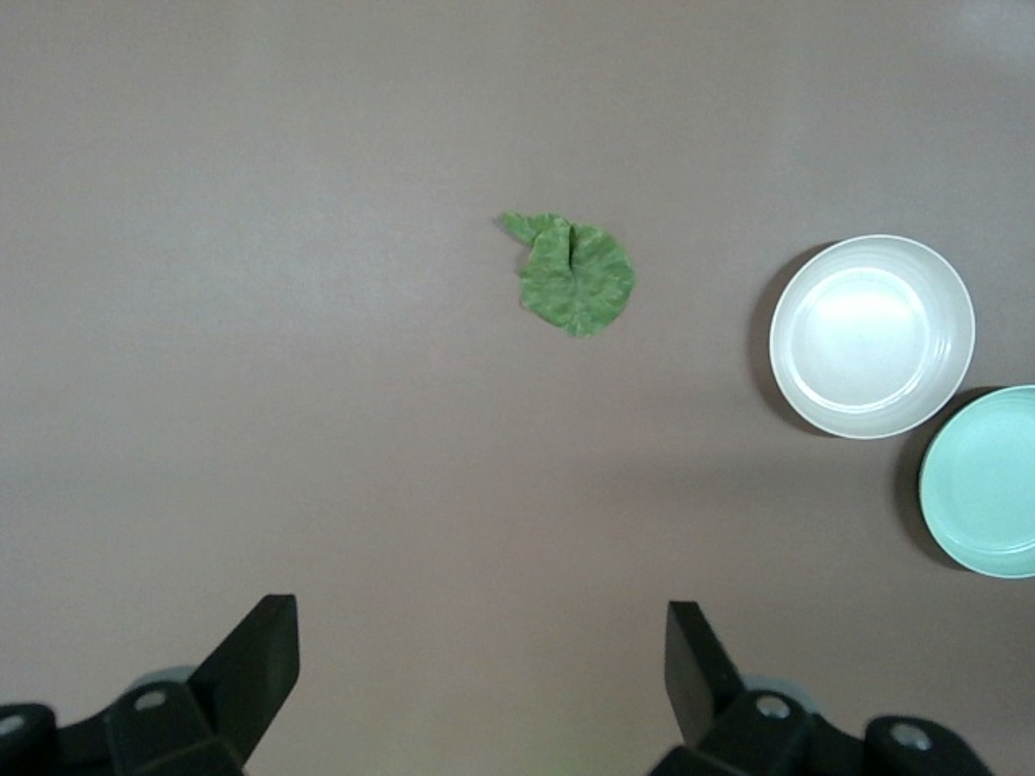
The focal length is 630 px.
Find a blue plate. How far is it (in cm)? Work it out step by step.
Pixel: (979, 461)
Endpoints: (977, 400), (977, 571)
Span in pixels = 571 - 400 = 171 px
True span ≈ 17.8 cm
Depth = focal length * true span / span in pixels = 630 * 17.8 / 171 = 65.6 cm
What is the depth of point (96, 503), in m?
0.66
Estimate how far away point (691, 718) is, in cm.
12.7
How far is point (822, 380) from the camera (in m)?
0.62
